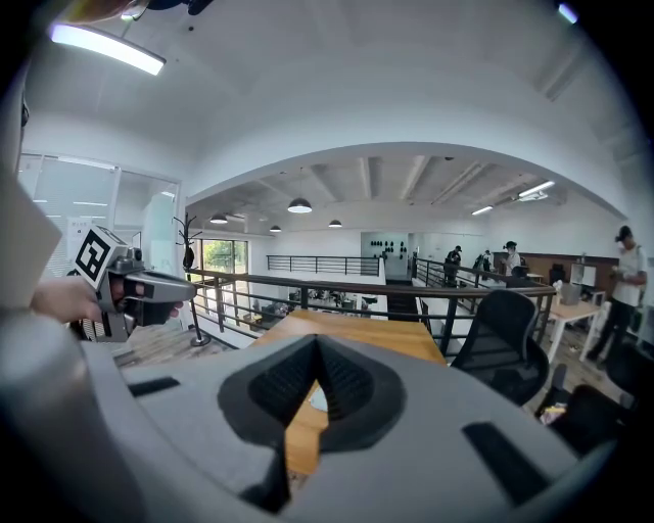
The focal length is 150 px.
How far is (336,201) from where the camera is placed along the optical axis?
6311mm

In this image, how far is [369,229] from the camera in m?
6.46

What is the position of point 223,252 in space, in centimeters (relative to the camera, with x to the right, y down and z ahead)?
(-436.7, -29.1, 631.7)

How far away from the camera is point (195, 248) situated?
16.603 ft

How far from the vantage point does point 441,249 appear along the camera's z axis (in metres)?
5.92

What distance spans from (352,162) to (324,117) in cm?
300.7

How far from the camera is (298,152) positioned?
1.26m

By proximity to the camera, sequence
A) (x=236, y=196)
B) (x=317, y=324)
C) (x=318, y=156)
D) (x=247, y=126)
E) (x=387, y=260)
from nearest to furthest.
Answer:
(x=317, y=324) → (x=318, y=156) → (x=247, y=126) → (x=236, y=196) → (x=387, y=260)

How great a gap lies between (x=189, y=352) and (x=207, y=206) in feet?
15.71

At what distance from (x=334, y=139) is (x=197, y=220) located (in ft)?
16.68

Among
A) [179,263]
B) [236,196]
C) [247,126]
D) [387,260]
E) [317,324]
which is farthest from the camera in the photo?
[387,260]

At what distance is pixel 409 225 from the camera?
5.97 m

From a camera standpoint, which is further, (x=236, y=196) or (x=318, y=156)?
(x=236, y=196)

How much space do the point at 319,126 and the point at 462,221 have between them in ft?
23.96

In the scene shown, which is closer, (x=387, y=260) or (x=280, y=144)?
(x=280, y=144)

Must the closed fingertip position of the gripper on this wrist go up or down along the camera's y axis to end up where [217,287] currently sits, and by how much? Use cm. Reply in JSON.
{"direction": "down", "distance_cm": 32.6}

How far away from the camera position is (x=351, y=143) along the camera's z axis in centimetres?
110.5

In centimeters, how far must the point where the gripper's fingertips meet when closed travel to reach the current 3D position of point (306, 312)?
117.6

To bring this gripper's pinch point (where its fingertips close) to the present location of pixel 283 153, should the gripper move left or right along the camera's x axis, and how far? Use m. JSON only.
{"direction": "left", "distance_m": 0.346}

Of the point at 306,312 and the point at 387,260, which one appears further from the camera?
the point at 387,260

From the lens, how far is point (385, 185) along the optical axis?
4.93m

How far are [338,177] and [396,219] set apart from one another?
3218 mm

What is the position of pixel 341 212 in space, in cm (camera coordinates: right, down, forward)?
(97.1, -206.7, 667.4)

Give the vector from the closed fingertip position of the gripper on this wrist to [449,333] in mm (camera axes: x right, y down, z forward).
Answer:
(1073, 561, 875)

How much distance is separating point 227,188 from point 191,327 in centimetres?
217.6

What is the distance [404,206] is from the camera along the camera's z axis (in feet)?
19.39

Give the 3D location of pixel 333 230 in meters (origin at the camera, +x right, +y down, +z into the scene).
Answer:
(0.619, -1.320, 6.928)
